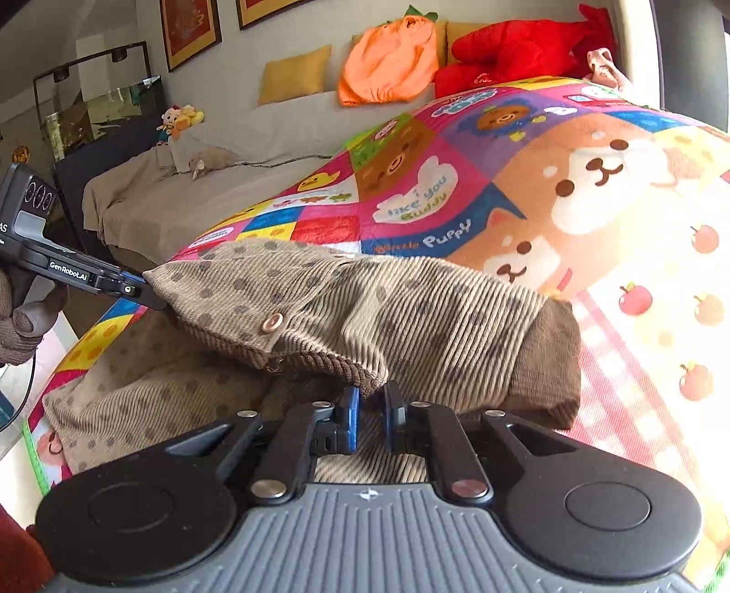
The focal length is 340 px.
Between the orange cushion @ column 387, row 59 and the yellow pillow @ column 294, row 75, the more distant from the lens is the yellow pillow.
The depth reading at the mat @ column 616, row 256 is 231 mm.
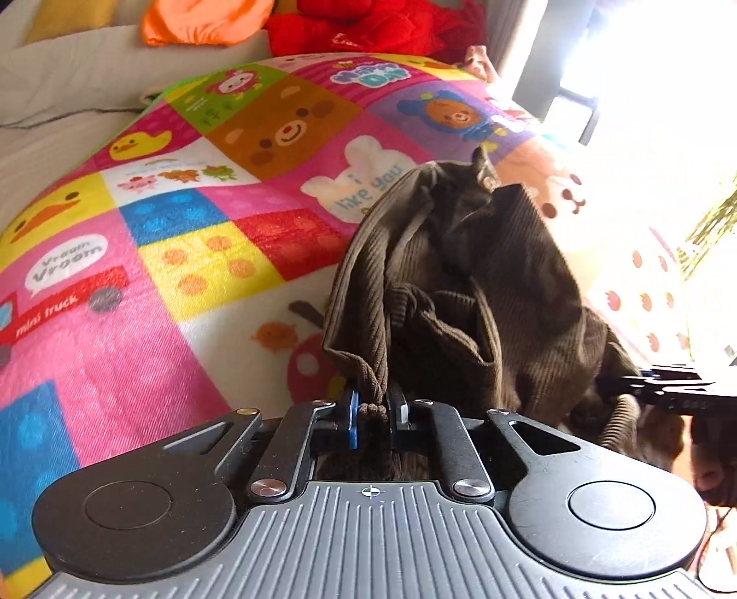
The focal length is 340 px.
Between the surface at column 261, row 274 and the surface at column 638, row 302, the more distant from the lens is the surface at column 638, row 302.
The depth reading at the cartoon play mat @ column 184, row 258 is 254 mm.
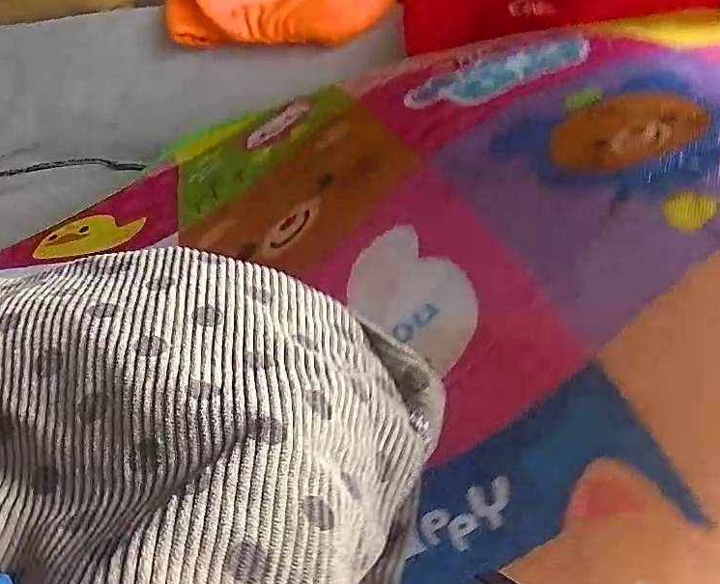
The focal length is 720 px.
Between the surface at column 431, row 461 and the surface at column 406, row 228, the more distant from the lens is the surface at column 406, row 228.
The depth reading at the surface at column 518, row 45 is 526 mm.
